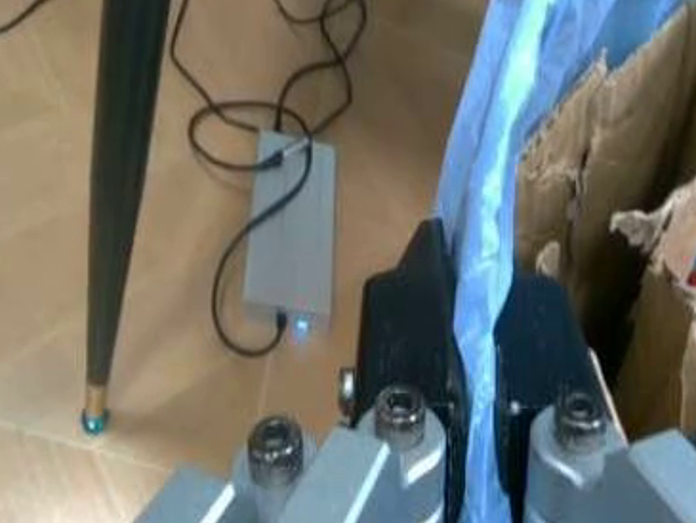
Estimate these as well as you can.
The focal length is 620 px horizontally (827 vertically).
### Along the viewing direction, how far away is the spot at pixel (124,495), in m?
0.837 m

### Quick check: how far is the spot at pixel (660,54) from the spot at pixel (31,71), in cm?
112.7 cm

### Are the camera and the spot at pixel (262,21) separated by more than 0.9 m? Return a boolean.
true

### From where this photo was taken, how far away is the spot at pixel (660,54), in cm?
12.4 cm

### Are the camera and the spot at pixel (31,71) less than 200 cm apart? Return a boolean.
true

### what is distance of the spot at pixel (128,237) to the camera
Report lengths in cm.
61.8 cm

